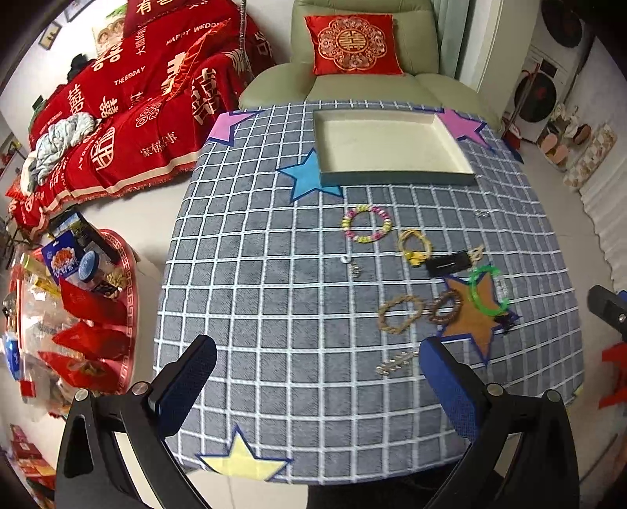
(1) Pixel (413, 181) or the silver clip at (394, 362): which one is nearer the camera?
Solution: The silver clip at (394, 362).
(2) What is the depth value of the green armchair at (376, 89)? (Unit: cm)
Solution: ~70.8 centimeters.
(3) Which has the larger distance to the camera, the empty shallow tray at (396, 178) or the black hair clip at (449, 264)?
Solution: The empty shallow tray.
(4) How far do you reckon the empty shallow tray at (396, 178) is from the green armchair at (376, 89)? (Unit: cm)
Solution: ~63.3 centimeters.
(5) Report the depth value at the table at (255, 274). (Unit: cm)
Solution: ~32.8 centimeters.
(6) Pixel (163, 118) further away than pixel (267, 176)? Answer yes or no.
Solution: Yes.
(7) Where along the depth axis is pixel (498, 323), counting from the camera? (Unit: cm)
Solution: ~27.4 centimeters.
(8) So how far away from us is pixel (174, 285) in this picture? (Unit: cm)
Solution: ~32.6 centimeters.
